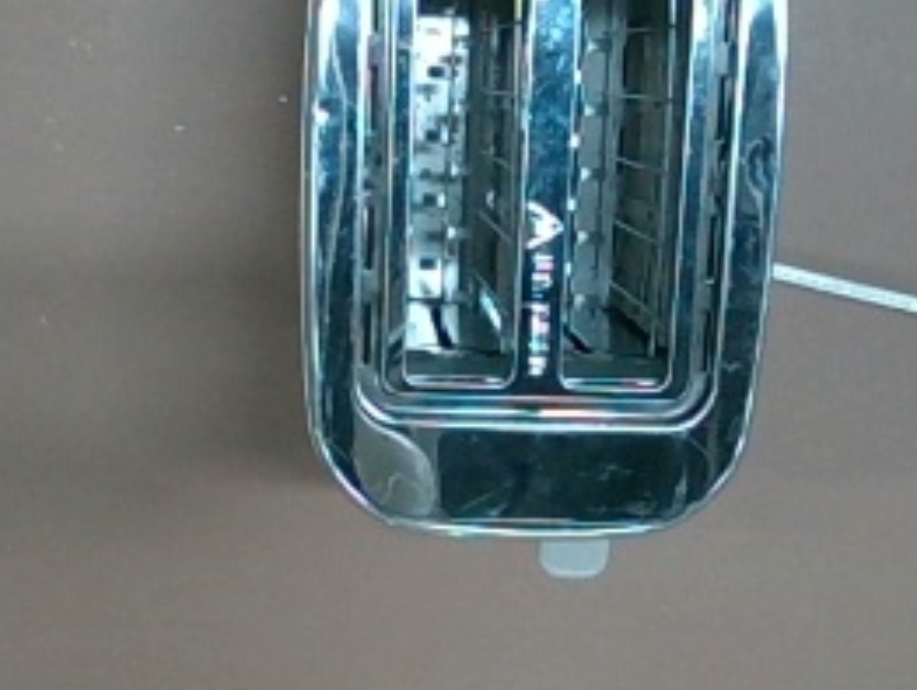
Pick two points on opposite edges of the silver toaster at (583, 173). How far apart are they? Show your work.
Actual span ~ 15.5 cm
Opposite edges: (305, 159), (777, 184)
Apparent span = sqrt((777 - 305)**2 + (184 - 159)**2) = 473 px
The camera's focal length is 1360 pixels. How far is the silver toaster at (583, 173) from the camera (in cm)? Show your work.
Depth = focal length * actual span / apparent span = 1360 * 15.5 / 473 = 44.6 cm
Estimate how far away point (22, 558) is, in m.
0.651
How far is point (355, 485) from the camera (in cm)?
46.1
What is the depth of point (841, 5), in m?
0.608
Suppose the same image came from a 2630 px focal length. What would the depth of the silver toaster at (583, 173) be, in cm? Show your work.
Depth = focal length * actual span / apparent span = 2630 * 15.5 / 473 = 86.2 cm
